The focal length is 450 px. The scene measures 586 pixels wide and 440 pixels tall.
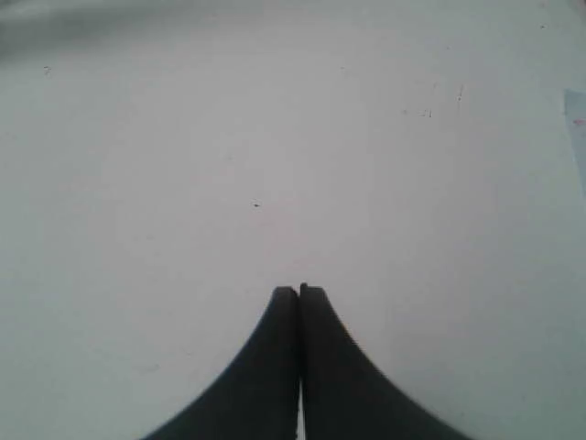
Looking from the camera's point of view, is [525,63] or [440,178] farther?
[525,63]

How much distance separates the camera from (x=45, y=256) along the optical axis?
0.909 feet

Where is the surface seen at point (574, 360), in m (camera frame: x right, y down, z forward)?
(0.124, 0.071, 0.200)

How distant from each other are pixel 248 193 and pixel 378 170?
85mm

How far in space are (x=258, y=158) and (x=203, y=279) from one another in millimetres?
98

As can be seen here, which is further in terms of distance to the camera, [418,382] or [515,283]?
[515,283]

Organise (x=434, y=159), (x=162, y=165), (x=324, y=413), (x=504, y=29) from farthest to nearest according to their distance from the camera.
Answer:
(x=504, y=29) > (x=162, y=165) > (x=434, y=159) > (x=324, y=413)

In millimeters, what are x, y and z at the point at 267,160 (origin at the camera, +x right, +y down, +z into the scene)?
(-16, -26, 309)

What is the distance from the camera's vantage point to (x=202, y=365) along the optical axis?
0.22 m

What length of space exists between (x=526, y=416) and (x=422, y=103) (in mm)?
213

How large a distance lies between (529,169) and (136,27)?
386 mm

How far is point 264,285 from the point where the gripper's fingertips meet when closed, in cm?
12.6

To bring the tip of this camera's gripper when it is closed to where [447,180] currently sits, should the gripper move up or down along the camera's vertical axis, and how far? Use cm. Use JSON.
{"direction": "up", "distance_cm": 4.4}

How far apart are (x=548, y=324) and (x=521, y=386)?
0.113 ft

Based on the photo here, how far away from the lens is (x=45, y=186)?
1.045ft

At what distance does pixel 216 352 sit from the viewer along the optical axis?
22.2cm

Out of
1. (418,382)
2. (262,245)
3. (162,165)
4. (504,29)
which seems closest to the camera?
(418,382)

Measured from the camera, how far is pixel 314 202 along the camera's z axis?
279 millimetres

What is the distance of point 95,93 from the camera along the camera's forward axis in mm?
390

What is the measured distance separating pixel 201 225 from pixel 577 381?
0.21m

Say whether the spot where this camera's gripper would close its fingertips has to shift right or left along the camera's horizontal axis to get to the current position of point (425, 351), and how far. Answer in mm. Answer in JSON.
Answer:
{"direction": "right", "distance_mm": 60}

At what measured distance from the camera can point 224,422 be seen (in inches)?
2.47

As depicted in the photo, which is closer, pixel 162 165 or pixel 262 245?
pixel 262 245

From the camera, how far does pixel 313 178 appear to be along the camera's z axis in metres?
0.29

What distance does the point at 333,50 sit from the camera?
0.39 m

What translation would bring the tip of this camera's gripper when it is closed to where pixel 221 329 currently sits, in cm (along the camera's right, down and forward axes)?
(-3.7, 3.4, 11.1)

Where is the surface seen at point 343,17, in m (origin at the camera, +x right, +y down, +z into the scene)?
(0.049, -0.169, 0.423)
